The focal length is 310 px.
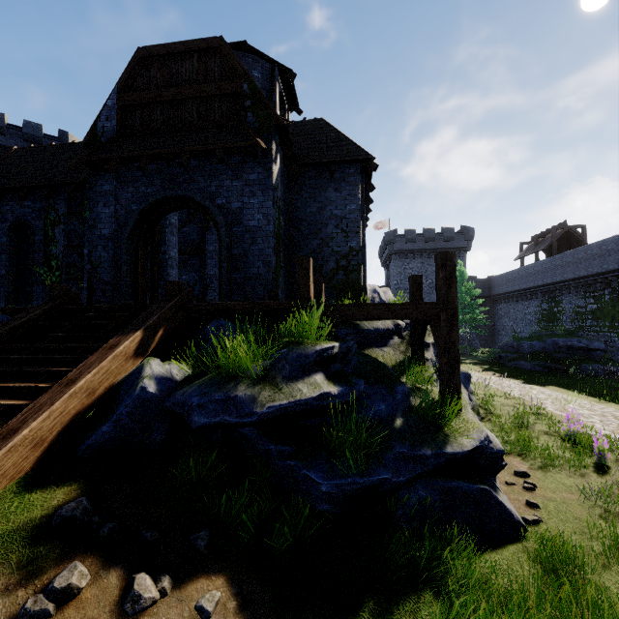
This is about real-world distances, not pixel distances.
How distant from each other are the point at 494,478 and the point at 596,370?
22.4 metres

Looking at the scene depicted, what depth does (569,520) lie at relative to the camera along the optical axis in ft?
18.1

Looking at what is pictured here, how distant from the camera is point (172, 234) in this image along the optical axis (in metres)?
13.7

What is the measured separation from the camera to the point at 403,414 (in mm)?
5645

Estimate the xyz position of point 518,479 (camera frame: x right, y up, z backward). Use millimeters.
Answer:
(4739, -3841, -7004)

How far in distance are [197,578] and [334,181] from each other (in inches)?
490

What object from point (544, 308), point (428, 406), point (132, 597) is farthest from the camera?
point (544, 308)

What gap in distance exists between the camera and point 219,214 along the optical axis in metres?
9.62

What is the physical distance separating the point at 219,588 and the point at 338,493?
1.66 metres

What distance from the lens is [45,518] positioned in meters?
3.22

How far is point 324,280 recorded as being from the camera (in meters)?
12.4

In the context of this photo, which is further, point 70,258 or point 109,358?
point 70,258

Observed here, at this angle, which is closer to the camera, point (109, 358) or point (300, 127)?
point (109, 358)

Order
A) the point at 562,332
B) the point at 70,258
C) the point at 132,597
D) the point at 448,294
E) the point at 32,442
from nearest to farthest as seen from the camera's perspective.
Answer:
the point at 132,597 < the point at 32,442 < the point at 448,294 < the point at 70,258 < the point at 562,332

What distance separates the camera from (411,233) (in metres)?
42.7

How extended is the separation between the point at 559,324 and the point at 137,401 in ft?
122

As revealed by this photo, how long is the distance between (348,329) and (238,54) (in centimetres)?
1344

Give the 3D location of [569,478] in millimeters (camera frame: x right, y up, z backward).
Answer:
(5896, -3832, -7027)

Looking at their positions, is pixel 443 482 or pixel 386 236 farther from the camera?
pixel 386 236

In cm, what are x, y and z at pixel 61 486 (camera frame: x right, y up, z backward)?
(-287, -205, -358)

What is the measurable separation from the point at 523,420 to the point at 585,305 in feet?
78.2

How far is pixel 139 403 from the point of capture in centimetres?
430

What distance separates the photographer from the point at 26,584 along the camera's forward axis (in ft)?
8.85
